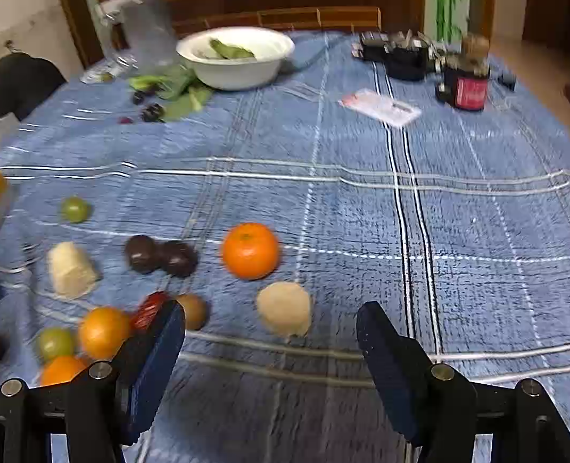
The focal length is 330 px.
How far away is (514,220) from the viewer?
0.694ft

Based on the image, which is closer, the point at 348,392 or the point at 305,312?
the point at 348,392

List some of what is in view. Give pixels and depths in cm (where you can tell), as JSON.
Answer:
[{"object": "pale block", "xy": [72, 271], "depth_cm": 18.3}, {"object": "pale round fruit", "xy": [285, 308], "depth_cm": 17.2}, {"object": "red jar", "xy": [466, 87], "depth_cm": 30.5}, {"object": "white bowl", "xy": [237, 58]}, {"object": "card", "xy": [381, 107], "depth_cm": 33.7}, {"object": "glass jug", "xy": [144, 31]}]

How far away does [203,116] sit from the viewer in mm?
342

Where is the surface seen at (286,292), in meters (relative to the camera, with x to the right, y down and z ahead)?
(0.001, 0.034, 0.177)

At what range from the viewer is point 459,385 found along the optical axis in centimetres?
6.6

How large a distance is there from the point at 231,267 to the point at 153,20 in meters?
0.427

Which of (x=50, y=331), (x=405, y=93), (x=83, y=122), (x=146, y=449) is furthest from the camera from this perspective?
(x=83, y=122)

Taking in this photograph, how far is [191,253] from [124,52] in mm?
657

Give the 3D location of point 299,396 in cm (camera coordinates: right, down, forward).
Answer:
(0.8, 8.4, 15.2)

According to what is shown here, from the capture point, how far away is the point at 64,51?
48.68 inches

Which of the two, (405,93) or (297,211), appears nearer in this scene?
(297,211)

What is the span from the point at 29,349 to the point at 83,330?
74mm

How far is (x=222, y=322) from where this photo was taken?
18.5 cm

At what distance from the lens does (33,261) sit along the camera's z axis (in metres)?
0.226

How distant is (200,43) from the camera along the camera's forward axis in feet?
1.279

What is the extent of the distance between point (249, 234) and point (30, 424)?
0.155 meters

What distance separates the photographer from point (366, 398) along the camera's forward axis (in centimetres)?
14.8
